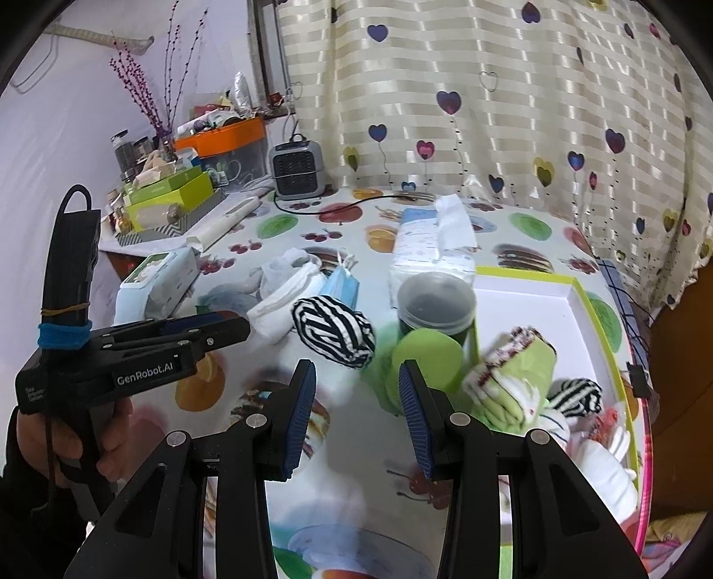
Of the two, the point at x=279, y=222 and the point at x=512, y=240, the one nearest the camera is the point at x=512, y=240.
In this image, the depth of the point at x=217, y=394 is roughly 9 inches.
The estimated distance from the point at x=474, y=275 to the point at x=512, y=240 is 9 inches.
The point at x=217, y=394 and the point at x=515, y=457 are 10 inches apart.
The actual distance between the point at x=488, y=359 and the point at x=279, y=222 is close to 18 inches.
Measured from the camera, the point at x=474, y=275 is 10 inches away.
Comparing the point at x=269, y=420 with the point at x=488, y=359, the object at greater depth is the point at x=488, y=359.
